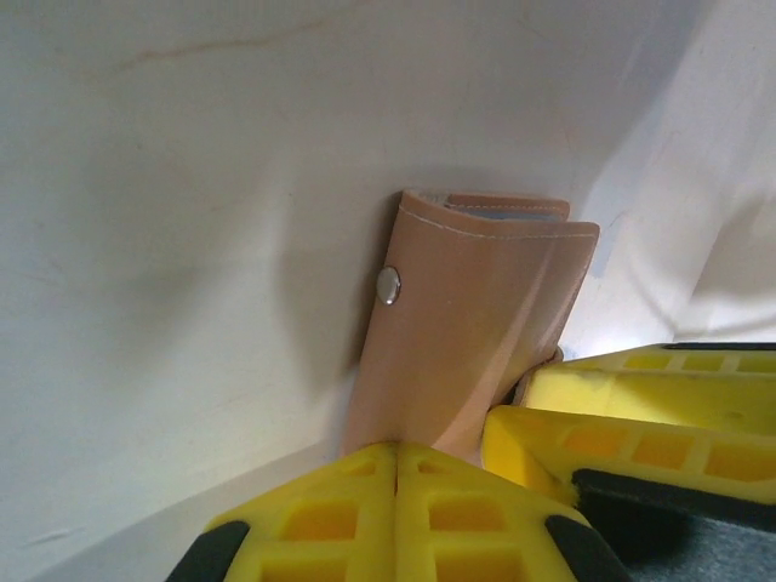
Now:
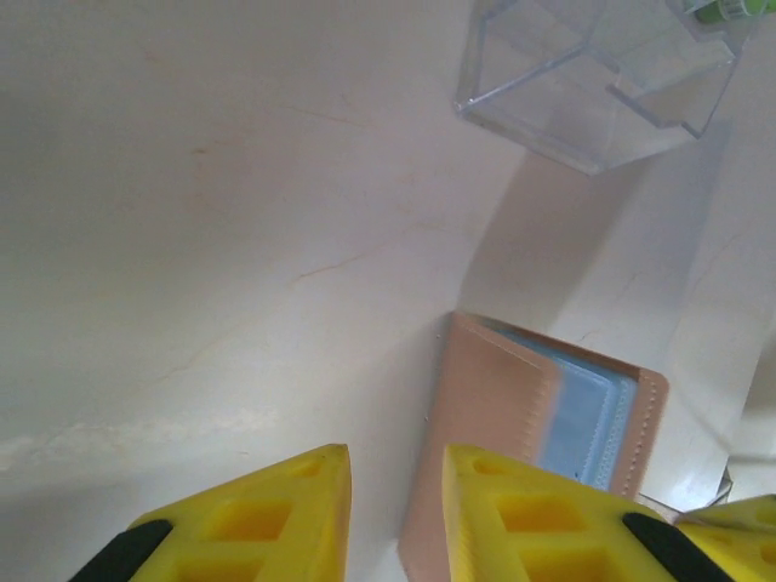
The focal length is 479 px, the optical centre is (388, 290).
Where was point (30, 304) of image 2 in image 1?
out of view
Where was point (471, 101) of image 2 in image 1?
out of view
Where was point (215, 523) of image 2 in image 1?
on the gripper
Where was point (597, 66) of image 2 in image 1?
out of view
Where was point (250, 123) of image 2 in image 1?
out of view
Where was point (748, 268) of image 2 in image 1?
[741, 137]
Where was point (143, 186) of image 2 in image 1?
out of view
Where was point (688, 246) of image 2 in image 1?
[717, 101]
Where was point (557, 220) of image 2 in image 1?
[629, 25]
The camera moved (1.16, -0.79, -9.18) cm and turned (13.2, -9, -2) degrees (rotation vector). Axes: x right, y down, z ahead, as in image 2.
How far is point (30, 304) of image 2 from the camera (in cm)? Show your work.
Same point in image 1: out of view, so can't triangulate
Depth by eye ~ 10.5 cm
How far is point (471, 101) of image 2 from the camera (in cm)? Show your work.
Same point in image 1: out of view, so can't triangulate
Depth by eye ~ 17.4 cm
